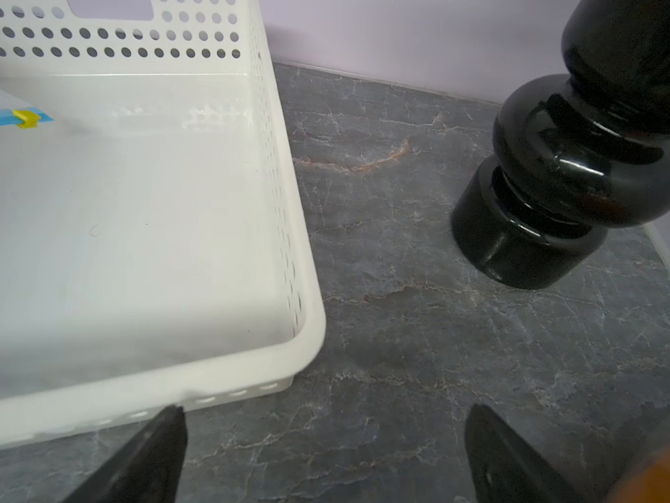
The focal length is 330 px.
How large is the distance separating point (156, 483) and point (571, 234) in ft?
0.765

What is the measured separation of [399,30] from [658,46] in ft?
0.912

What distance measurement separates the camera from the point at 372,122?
0.335 metres

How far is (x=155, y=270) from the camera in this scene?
20.4cm

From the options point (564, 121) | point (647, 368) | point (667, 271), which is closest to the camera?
point (564, 121)

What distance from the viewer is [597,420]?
20.0cm

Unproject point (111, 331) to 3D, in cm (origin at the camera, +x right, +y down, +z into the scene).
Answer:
(-12.7, 4.2, 18.1)

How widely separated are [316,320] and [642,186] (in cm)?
17.7

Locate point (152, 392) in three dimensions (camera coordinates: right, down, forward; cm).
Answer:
(-5.8, 4.1, 10.1)

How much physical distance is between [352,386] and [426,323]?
0.211ft

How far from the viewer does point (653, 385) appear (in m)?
0.217

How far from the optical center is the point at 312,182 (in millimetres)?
275

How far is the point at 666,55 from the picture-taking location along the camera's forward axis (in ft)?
0.443

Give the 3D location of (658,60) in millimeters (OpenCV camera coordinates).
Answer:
(133, -73, 137)

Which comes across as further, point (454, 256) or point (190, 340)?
point (454, 256)

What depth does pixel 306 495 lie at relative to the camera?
0.520 ft

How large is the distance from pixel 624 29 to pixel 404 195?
0.525ft

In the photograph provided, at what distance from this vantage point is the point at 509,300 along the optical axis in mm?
238

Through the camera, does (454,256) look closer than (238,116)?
Yes

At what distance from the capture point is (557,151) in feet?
0.580

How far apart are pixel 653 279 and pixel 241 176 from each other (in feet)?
1.107

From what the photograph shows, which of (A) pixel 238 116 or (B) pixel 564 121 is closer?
(B) pixel 564 121

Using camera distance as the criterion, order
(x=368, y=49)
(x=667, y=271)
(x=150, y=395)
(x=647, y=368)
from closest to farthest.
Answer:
(x=150, y=395) < (x=647, y=368) < (x=667, y=271) < (x=368, y=49)
